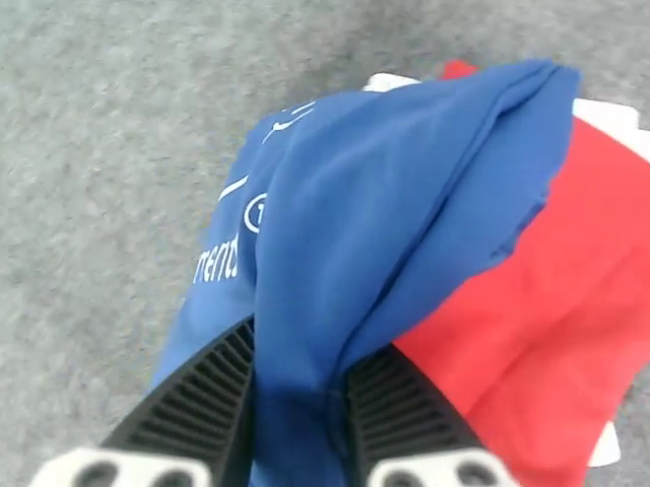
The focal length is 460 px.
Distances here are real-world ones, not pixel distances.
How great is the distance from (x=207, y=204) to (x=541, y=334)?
20.2 centimetres

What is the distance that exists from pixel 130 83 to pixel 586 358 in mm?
299

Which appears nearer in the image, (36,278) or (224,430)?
(224,430)

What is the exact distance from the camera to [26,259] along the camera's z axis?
29.8 centimetres

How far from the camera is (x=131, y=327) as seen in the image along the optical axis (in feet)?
0.945

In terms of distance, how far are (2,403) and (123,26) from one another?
25.7cm

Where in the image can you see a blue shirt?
(406,194)

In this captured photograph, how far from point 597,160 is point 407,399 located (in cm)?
15.6

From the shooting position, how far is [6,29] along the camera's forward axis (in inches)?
12.22

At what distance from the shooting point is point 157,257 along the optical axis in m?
0.289

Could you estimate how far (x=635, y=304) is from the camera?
19.0 cm

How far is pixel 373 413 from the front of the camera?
0.091m

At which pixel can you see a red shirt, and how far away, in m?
(548, 305), 0.187 m

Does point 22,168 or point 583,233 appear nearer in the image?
point 583,233

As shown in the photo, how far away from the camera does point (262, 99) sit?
0.287 meters

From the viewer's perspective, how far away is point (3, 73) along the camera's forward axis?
1.012ft

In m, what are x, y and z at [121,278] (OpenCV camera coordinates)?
(-0.136, 0.022, 0.291)

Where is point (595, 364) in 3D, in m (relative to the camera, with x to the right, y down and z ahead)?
(0.104, 0.049, 0.185)
